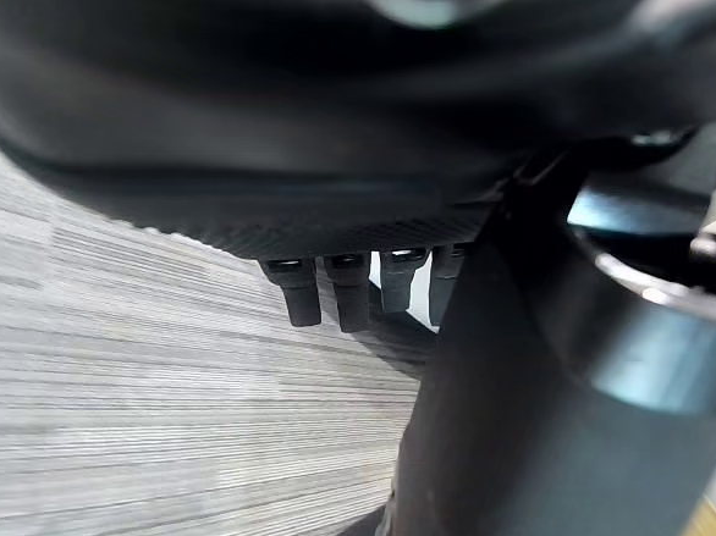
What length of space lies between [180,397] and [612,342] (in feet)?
1.780

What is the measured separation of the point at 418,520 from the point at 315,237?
66mm

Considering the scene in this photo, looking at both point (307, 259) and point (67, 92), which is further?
point (307, 259)

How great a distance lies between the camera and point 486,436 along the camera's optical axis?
0.060 m

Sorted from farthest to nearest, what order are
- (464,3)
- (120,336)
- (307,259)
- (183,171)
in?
(120,336) > (307,259) > (183,171) > (464,3)

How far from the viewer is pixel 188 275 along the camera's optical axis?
0.574 meters

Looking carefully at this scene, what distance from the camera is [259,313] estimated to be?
0.622 m

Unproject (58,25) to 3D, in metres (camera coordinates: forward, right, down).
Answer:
(0.042, -0.033, -0.027)

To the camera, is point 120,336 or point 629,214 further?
point 120,336

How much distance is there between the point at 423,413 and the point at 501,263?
0.038 m

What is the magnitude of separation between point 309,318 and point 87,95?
13.2 cm

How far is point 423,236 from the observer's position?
0.290 ft

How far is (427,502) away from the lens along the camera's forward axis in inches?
2.94

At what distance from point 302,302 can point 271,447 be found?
457mm

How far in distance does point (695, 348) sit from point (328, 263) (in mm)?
101

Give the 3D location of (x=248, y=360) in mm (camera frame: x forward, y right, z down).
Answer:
(572, -166, 143)

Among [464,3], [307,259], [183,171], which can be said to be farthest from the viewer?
[307,259]

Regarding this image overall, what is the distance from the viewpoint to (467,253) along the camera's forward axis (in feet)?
0.235

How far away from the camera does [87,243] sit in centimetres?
50.4

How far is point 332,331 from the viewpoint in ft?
2.313

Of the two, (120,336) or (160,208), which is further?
(120,336)

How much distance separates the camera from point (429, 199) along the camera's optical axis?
0.067m

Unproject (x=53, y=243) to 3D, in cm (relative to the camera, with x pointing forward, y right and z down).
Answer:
(47.9, -37.6, -3.0)
